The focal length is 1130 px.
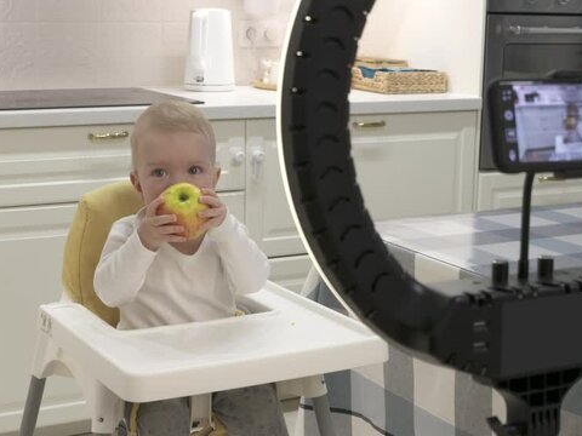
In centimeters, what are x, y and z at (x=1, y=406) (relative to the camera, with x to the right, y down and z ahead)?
(-76, 50, 300)

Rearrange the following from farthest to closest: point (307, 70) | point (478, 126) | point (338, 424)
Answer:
1. point (478, 126)
2. point (338, 424)
3. point (307, 70)

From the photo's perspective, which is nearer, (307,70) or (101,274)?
(307,70)

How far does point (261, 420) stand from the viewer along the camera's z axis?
176cm

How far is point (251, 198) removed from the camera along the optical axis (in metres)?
3.21

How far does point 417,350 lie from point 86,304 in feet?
3.97

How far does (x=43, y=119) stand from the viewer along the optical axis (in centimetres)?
288

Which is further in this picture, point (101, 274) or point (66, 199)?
point (66, 199)

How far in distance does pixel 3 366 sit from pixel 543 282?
2475 millimetres

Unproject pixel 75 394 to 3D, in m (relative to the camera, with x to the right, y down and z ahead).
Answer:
(-0.58, 0.48, 3.07)

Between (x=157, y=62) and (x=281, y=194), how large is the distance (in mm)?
762

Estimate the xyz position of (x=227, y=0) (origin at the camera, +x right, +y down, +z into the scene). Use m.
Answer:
(-0.21, -0.72, 3.77)

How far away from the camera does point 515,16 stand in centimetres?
359

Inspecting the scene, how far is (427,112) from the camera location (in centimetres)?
345

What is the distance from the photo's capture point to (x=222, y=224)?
169 centimetres

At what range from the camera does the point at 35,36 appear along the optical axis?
3526 millimetres

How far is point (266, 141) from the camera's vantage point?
3194mm

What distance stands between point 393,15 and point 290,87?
136 inches

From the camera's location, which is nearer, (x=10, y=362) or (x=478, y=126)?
(x=10, y=362)

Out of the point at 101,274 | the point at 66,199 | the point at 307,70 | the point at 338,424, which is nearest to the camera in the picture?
the point at 307,70

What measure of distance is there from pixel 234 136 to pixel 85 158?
42cm

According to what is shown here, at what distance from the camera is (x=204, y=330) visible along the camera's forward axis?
159 cm

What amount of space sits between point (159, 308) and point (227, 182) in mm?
1429
